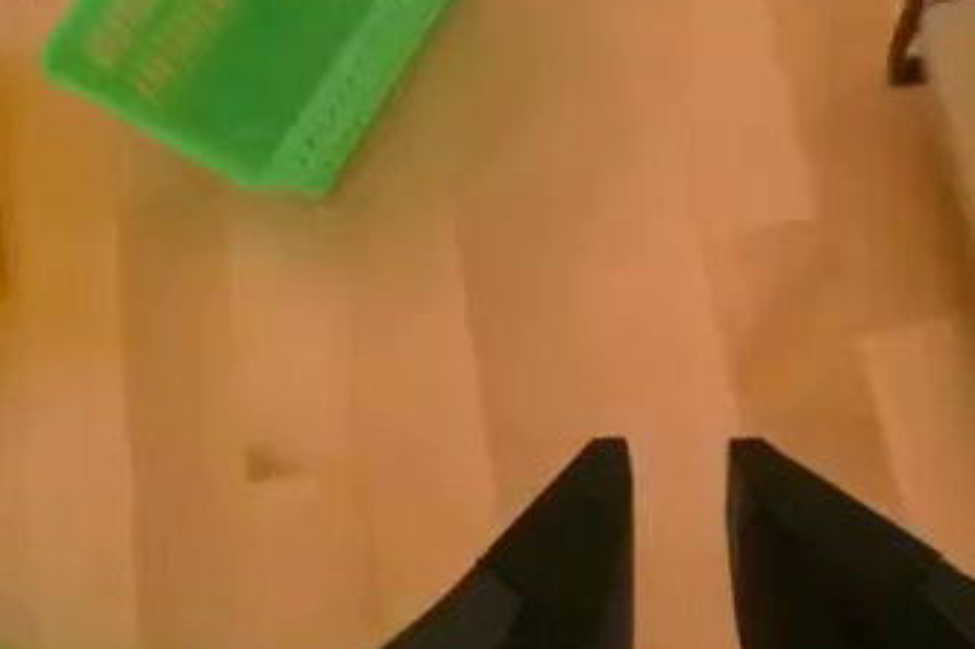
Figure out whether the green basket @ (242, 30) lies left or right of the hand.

left

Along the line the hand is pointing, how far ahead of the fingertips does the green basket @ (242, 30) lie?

32.7 cm

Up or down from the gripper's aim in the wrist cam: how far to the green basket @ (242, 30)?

up by 3.3 cm

